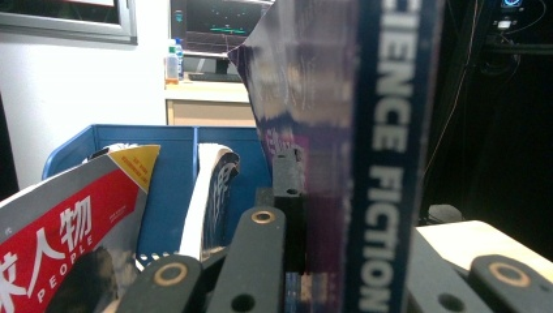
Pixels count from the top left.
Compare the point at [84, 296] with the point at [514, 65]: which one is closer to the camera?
point at [84, 296]
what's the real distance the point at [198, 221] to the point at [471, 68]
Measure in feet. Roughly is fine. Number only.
5
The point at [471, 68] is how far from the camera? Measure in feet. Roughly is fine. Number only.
4
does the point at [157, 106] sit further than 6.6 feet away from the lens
no
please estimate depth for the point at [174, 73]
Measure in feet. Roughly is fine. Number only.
4
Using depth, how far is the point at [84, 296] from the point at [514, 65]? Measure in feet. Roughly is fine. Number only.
6
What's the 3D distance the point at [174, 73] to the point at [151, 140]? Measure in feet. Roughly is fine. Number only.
4
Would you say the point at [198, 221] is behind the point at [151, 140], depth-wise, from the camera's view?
no
